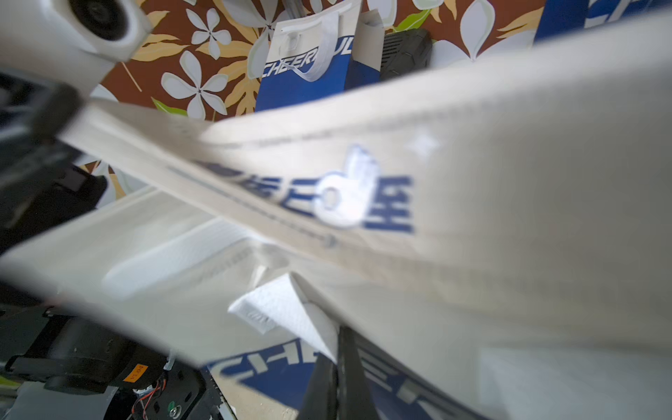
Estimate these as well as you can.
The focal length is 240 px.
Q1. How far must the end effector move forward until its tips are level with the bag at (304, 75)? In millimetres, please.
A1. 353 millimetres.

Q2. The bag at (304, 75), left of the hand or right of it?
A2. Left.

Q3. Relative to the claw's center line in the wrist camera, how far up or down is the bag at (304, 75)? In millimetres, please.
A3. Up by 99 millimetres.

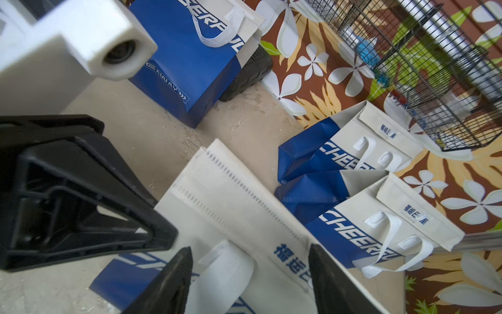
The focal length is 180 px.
Q4. How far must the end effector move forward until its tips are level with the white handle strap at (227, 35)? In millimetres, please.
A4. 328 millimetres.

Q5. The bag at (358, 139), left of the hand or right of it?
A5. Right.

Q6. Relative to the claw's center line in the wrist camera, how far up or down is the white handle strap at (227, 35)? In millimetres, please.
A6. Up by 130 millimetres.

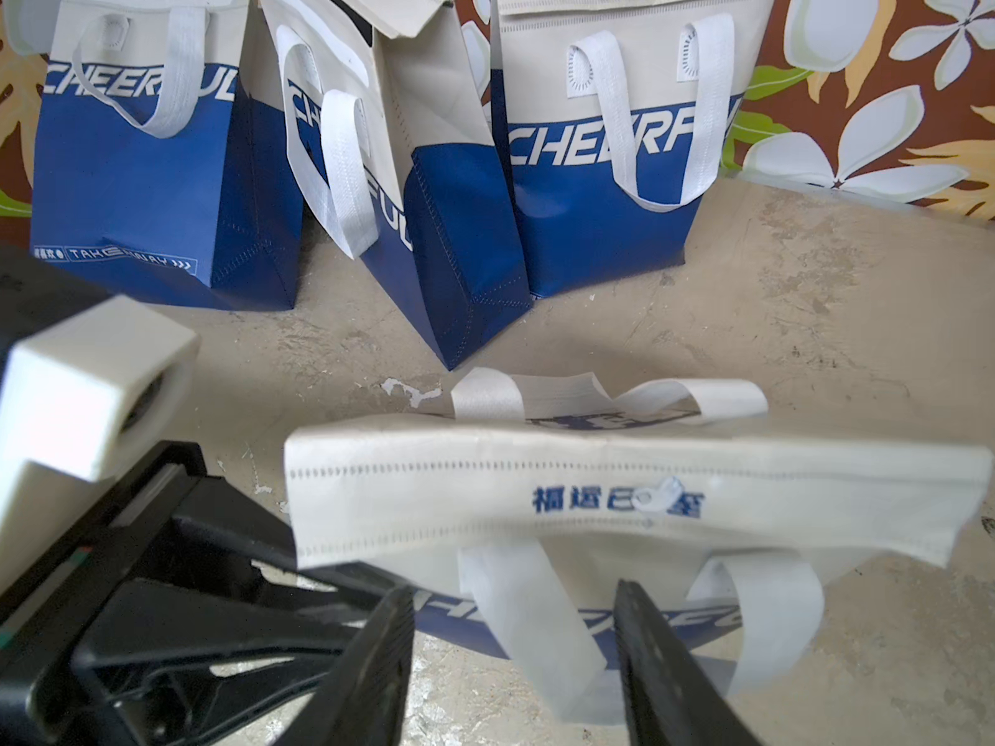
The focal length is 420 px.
Q7. How far must the end effector move forward until its tips are level with the bag at (395, 164)? In millimetres, please.
A7. 196 millimetres.

Q8. The bag at (395, 164), left of the hand or right of it?
A8. Left.

Q9. Relative to the claw's center line in the wrist camera, how far up or down is the bag at (395, 164)? In millimetres, please.
A9. Up by 80 millimetres.

